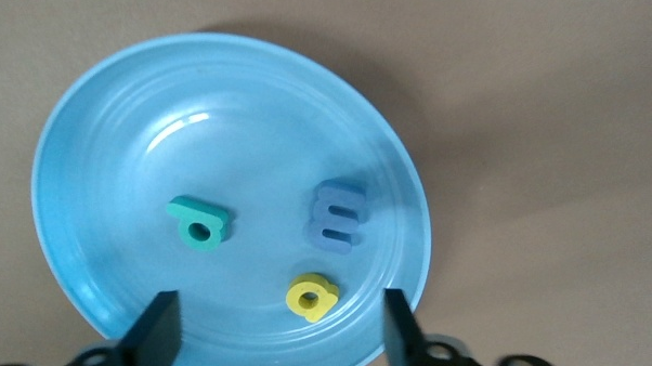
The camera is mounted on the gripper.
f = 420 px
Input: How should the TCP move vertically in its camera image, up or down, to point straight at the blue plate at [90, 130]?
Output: Up, in its own frame.
